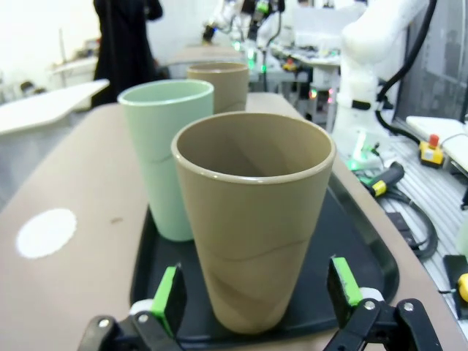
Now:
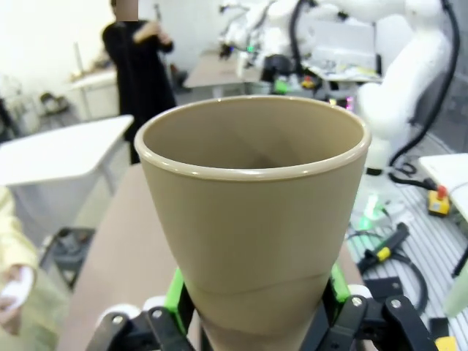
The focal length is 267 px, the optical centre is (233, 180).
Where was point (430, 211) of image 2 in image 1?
[423, 161]
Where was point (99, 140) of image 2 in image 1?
[72, 98]
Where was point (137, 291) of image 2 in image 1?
[79, 196]
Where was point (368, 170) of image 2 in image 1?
[355, 102]
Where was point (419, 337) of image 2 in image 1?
on the gripper
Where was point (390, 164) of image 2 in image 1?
[378, 100]
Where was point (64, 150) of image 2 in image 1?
[36, 107]
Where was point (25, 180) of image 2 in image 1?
out of view
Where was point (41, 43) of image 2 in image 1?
[27, 31]
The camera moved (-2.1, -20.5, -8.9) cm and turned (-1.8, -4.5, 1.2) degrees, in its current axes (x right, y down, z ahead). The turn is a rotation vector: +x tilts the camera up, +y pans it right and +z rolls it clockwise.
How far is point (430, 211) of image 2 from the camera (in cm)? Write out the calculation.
Match in image 1: (423, 161)
Lens distortion: too large to triangulate
Depth by eye ~ 75.8 cm
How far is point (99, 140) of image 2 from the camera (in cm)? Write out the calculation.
Match in image 1: (72, 98)
Lens distortion: too large to triangulate
Depth by eye ~ 115.3 cm
